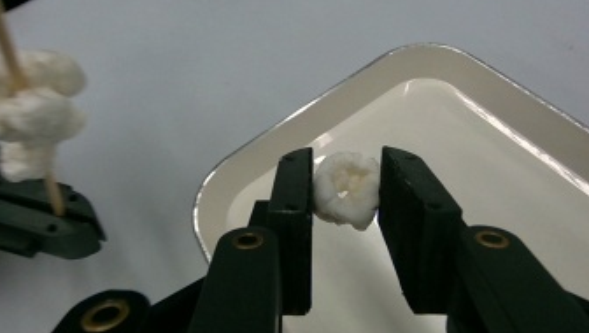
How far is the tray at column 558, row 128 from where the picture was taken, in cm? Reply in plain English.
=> The range from the camera to the tray at column 558, row 128 is 14.6 centimetres.
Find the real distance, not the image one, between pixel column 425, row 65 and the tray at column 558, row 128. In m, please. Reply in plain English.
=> Taking depth into account, pixel column 425, row 65 and the tray at column 558, row 128 are 0.069 metres apart.
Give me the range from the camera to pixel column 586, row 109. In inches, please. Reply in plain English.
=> Along the camera's viewing axis, pixel column 586, row 109 is 6.4 inches out.
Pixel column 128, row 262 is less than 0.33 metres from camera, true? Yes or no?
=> Yes.
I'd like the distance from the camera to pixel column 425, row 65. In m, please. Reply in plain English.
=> Pixel column 425, row 65 lies at roughly 0.190 metres from the camera.
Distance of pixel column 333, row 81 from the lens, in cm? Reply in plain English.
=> Pixel column 333, row 81 appears at a camera distance of 21.6 centimetres.
